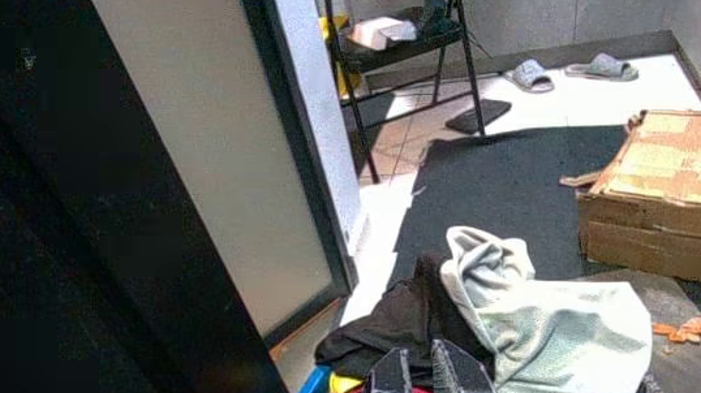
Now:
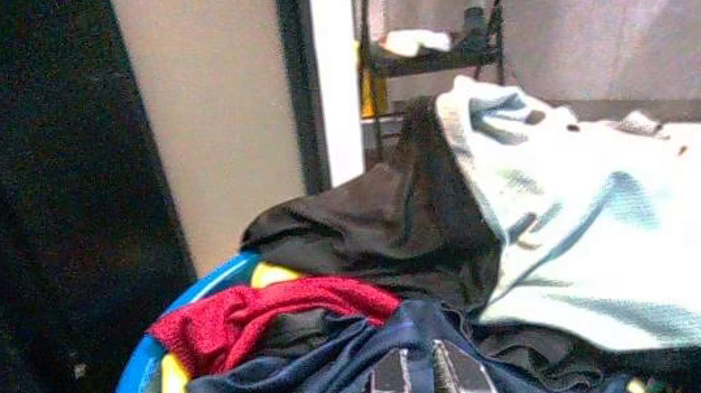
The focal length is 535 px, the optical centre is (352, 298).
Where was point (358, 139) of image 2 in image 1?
[349, 149]
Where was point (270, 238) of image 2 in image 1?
[338, 358]
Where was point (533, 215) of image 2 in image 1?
[512, 341]
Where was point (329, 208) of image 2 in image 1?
[373, 332]
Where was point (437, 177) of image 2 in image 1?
[446, 314]
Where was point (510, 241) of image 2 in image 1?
[499, 354]
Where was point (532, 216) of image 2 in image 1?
[512, 341]
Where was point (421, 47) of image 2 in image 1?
[389, 40]
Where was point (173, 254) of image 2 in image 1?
[275, 378]
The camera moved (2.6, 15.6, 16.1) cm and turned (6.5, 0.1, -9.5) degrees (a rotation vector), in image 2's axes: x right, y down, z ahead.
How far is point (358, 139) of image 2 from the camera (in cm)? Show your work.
In image 1: (349, 149)
Lens distortion: small
With the camera's turn undone = (349, 149) rotated by (-6.5, -0.1, 9.5) degrees = (367, 214)
Shift in y = 214 - 139 = 75 px
Pixels from centre = 214 - 298 = -84 px
Depth = (focal length * move down - pixels from centre * move ahead) / shift = (535 * 15.6 - (-84) * 16.1) / 75 = (8346 - (-1352.4)) / 75 = 9698.4 / 75 = 129.3 cm
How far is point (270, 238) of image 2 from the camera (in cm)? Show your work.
In image 1: (338, 358)
Lens distortion: small
With the camera's turn undone = (338, 358) rotated by (-6.5, -0.1, 9.5) degrees = (322, 417)
Shift in y = 417 - 238 = 179 px
Pixels from centre = 417 - 298 = 119 px
Depth = (focal length * move down - pixels from centre * move ahead) / shift = (535 * 15.6 - 119 * 16.1) / 179 = (8346 - 1915.9) / 179 = 6430.1 / 179 = 35.9 cm
